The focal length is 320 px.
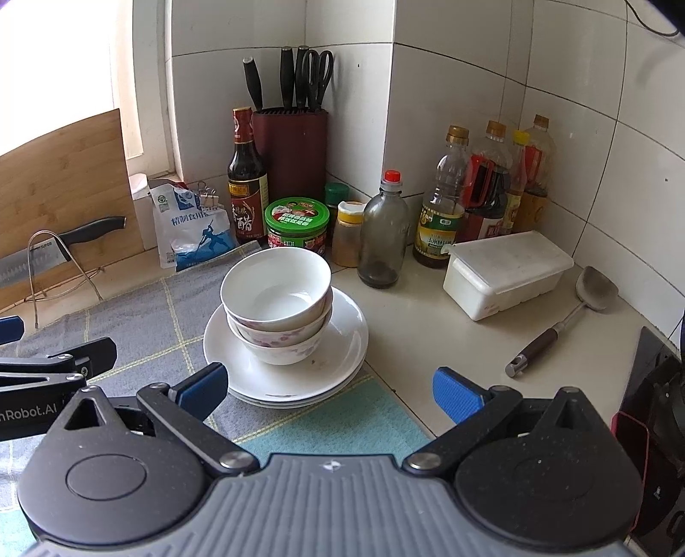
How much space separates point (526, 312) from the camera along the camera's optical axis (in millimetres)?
437

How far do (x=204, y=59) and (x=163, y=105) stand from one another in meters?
0.142

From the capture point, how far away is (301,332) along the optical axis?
278mm

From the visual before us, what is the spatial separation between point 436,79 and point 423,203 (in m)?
0.204

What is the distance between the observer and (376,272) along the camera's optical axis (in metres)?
0.454

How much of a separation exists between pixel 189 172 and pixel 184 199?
0.253 ft

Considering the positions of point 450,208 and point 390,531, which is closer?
point 390,531

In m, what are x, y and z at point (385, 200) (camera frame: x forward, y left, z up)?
(0.397, -0.070, 0.121)

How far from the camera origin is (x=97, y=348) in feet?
0.426

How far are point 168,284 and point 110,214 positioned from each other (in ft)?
0.497

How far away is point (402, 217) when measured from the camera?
403mm

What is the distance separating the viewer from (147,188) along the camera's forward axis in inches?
18.00

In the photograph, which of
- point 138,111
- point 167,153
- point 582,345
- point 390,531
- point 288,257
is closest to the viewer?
point 390,531

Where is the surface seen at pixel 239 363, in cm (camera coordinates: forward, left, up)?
(33.7, 10.2, -7.7)

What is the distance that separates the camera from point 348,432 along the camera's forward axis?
0.957 feet

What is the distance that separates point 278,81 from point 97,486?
624 millimetres

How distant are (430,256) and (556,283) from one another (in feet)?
0.819

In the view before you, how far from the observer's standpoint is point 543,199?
0.543 meters

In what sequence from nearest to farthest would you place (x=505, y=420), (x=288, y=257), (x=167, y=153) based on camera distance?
(x=505, y=420)
(x=288, y=257)
(x=167, y=153)

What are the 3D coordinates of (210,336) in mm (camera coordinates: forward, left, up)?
(332, 133, -47)

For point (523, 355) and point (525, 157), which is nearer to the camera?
point (523, 355)

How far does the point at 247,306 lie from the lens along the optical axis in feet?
1.047

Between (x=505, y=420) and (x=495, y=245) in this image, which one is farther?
(x=495, y=245)
